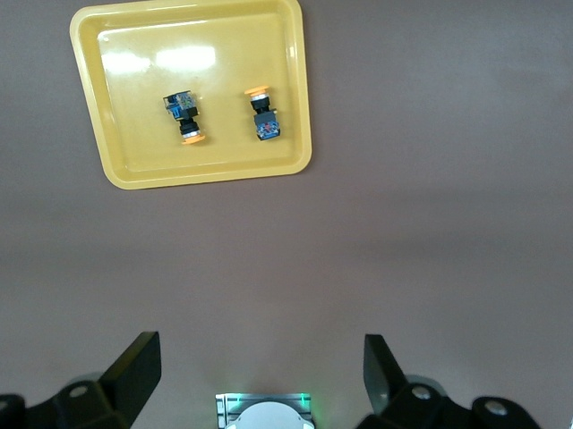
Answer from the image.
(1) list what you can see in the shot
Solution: yellow tray, two small blue-black-orange objects, two black gripper fingers, grey surface
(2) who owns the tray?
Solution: I can't tell who owns the tray from a photo.
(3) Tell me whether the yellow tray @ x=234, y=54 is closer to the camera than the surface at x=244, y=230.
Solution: Yes
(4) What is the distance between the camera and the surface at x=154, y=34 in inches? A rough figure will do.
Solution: 20 inches
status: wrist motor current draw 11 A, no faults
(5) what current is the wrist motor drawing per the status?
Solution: The wrist motor is drawing 11 A.
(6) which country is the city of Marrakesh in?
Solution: Morocco
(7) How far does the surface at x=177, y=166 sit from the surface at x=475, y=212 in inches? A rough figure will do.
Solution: 20 inches
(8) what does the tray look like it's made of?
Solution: glossy plastic
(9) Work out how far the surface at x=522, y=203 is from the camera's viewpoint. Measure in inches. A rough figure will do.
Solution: 24 inches
